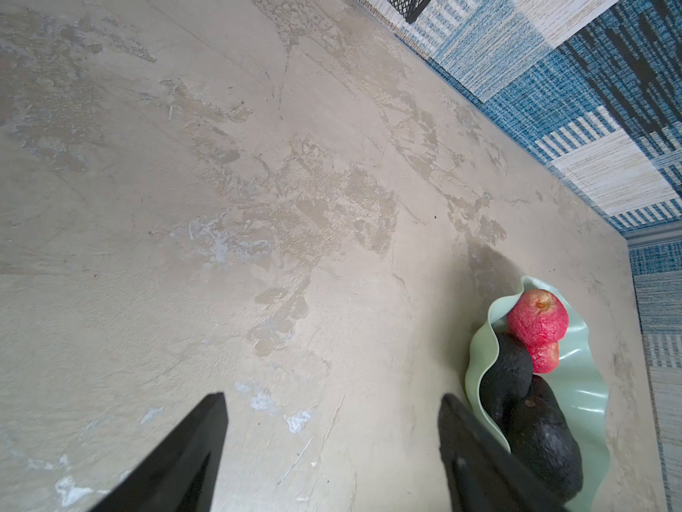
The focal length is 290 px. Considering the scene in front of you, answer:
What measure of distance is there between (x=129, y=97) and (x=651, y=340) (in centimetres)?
101.6

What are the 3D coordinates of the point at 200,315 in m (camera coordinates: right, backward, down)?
(-0.106, -0.213, 0.041)

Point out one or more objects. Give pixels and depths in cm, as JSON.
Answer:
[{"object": "apple", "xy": [536, 316], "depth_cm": 31.2}, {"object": "bowl", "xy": [579, 377], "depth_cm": 38.5}, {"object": "avocado", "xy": [506, 377], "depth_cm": 30.8}]

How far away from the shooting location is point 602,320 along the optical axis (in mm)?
556

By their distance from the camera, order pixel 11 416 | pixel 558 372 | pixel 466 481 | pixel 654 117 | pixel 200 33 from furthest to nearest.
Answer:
pixel 654 117 → pixel 558 372 → pixel 200 33 → pixel 11 416 → pixel 466 481

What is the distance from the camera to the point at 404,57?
40.6 cm

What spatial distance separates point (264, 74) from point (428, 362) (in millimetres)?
329

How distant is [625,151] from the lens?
549mm

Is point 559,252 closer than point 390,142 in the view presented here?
No

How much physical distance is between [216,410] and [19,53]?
0.272 meters

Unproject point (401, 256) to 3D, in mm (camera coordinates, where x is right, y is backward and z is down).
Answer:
(67, -328, 0)

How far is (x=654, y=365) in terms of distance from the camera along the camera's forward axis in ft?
2.163

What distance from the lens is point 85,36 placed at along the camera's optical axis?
20.8 cm

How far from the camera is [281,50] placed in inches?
11.75

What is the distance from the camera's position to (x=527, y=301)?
322 mm

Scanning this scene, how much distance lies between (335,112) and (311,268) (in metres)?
0.172

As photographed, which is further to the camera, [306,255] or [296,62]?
[296,62]

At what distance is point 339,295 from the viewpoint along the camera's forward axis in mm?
278
